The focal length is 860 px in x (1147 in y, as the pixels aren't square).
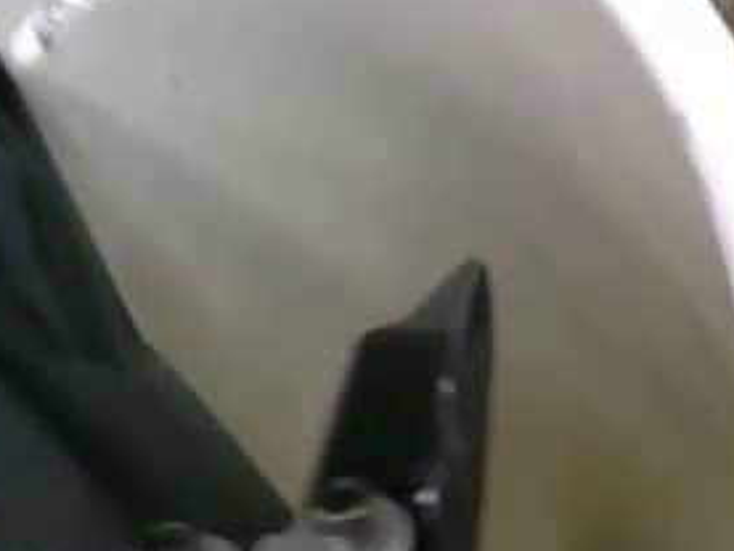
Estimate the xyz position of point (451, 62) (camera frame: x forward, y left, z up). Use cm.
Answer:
(15.7, -1.6, 2.9)

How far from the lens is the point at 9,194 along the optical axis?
0.169m

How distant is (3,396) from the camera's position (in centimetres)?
15.0

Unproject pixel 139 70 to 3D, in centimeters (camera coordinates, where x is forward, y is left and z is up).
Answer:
(18.6, 4.4, 3.1)

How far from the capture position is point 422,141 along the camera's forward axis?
175 millimetres

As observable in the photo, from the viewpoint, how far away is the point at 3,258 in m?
0.166

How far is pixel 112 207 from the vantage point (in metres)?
0.200

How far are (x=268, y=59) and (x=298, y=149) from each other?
0.018 metres

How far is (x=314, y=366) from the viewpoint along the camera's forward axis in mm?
214

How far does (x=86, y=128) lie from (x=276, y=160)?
3.8cm

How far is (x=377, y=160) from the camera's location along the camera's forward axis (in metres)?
0.185

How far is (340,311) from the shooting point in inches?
8.17

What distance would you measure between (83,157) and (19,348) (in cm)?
4.7

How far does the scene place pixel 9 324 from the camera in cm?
16.1

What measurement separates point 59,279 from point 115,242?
0.113ft

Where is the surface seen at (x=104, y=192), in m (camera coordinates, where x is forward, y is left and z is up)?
(0.198, 0.054, 0.013)

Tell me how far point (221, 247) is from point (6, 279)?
0.050m

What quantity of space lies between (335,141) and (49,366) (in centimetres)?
6.4
